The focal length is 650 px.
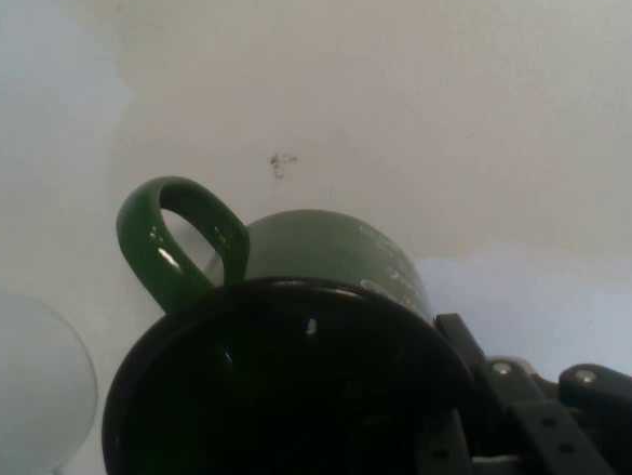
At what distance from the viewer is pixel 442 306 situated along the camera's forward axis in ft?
0.778

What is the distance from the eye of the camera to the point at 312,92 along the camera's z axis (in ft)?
0.765

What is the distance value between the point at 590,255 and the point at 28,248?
0.212m

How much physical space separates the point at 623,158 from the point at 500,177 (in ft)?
0.130

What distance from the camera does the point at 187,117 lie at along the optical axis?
0.796 feet

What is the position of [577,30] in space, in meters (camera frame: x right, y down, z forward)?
(0.085, -0.067, 0.214)

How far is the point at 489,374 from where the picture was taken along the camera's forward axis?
0.128 m

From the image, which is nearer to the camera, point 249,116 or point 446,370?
point 446,370

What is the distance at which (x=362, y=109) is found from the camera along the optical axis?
0.231 metres

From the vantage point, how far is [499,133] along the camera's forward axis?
8.82 inches

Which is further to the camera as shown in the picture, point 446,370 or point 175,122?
point 175,122

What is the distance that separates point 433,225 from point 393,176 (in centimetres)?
2.3

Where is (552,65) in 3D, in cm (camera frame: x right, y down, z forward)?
(7.8, -5.7, 21.8)

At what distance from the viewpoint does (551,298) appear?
23.0 cm

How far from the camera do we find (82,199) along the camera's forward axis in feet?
0.839

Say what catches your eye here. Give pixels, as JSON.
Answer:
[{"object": "green mug", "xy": [297, 352]}]

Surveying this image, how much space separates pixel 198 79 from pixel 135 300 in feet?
0.292
